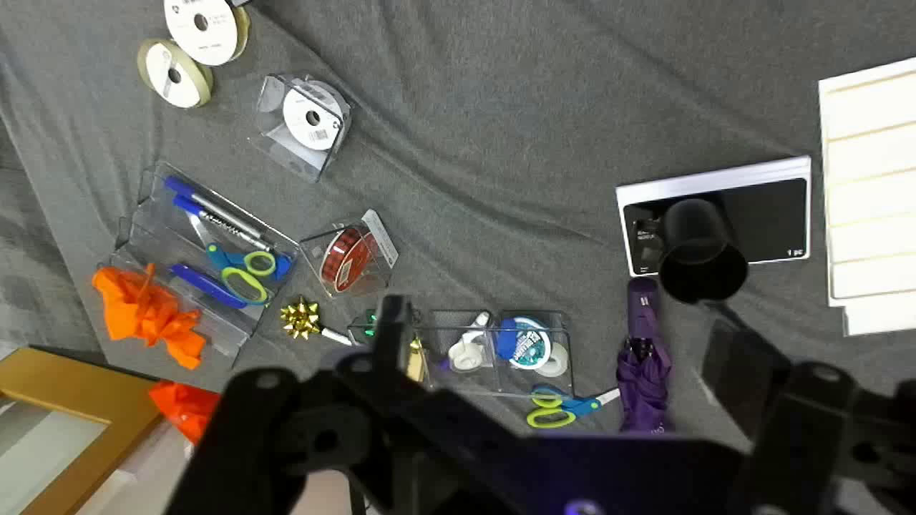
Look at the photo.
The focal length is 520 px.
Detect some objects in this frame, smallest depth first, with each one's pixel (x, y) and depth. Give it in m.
1. white slatted panel: [869, 116], 0.532 m
2. ribbon spool: [212, 32], 0.637 m
3. ribbon spool: [315, 114], 0.667 m
4. clear plastic organizer: [301, 121], 0.677 m
5. ribbon spool: [163, 66], 0.683 m
6. ribbon spool: [345, 260], 0.687 m
7. clear plastic organizer: [352, 257], 0.700 m
8. purple folded umbrella: [644, 365], 0.724 m
9. orange tissue paper: [135, 306], 0.771 m
10. clear plastic organizer: [510, 353], 0.782 m
11. ribbon spool: [557, 364], 0.790 m
12. clear plastic organizer: [220, 260], 0.828 m
13. blue and green scissors: [240, 273], 0.830 m
14. blue and green scissors: [556, 409], 0.866 m
15. yellow wooden frame: [122, 402], 2.222 m

